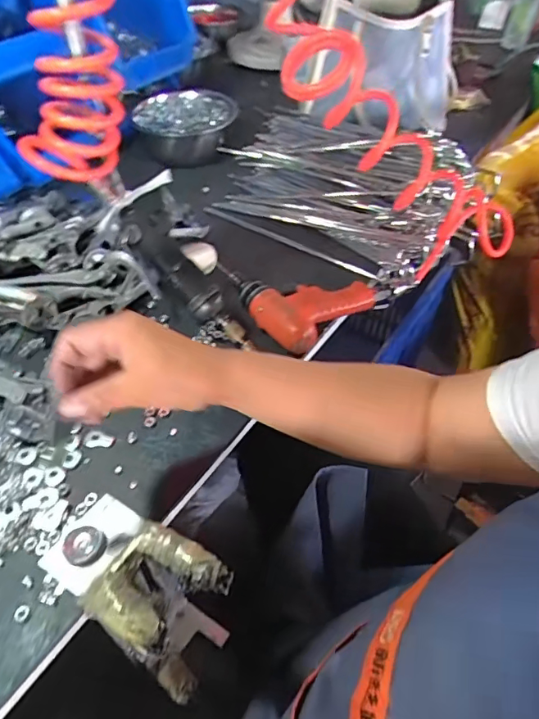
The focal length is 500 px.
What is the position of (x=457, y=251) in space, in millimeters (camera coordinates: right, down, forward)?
(268, -154, 716)

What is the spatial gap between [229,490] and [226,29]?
107.9 centimetres

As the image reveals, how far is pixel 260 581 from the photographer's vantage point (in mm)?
906

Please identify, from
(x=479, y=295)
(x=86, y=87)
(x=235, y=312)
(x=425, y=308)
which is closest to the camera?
(x=86, y=87)

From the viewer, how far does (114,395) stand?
13.57 inches

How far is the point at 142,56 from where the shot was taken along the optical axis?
0.91 meters

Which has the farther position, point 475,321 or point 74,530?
point 475,321

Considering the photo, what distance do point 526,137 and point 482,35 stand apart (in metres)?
0.53

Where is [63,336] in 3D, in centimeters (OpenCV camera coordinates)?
(-14.2, -1.6, 34.5)

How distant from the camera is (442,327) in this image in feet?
4.64

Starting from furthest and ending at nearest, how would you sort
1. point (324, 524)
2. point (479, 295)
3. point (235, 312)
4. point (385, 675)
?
point (479, 295) > point (235, 312) > point (324, 524) > point (385, 675)

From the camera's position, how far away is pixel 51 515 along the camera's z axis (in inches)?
16.95

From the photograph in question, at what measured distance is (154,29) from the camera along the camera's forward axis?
1.00 meters

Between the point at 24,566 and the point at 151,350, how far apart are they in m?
0.21

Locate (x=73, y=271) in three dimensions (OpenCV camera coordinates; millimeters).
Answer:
(-232, -104, 592)

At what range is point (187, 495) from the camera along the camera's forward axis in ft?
1.49

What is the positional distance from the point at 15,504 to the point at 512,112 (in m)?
1.17

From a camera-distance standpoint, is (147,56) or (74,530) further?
(147,56)

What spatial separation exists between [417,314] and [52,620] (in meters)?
0.73

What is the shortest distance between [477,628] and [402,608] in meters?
0.06

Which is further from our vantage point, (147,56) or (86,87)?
(147,56)

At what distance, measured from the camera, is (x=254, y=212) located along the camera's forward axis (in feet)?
2.50

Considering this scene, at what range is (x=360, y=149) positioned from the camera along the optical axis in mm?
760
